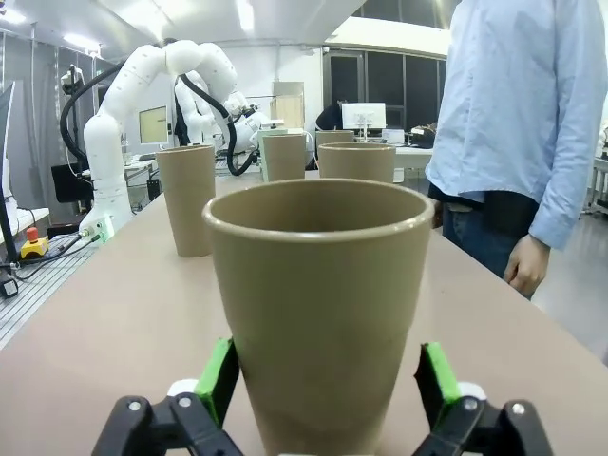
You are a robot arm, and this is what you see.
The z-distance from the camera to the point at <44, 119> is 340.5 cm.
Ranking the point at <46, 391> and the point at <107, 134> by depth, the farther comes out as the point at <107, 134>.
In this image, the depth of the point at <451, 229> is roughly 72.3 cm.
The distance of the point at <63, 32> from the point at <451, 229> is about 499.4 cm.
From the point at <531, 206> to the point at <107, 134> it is 105.2 cm.
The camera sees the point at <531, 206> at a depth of 55.6 cm.
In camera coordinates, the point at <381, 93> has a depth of 552.7 cm.
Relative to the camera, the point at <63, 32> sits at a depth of 308.5 cm.
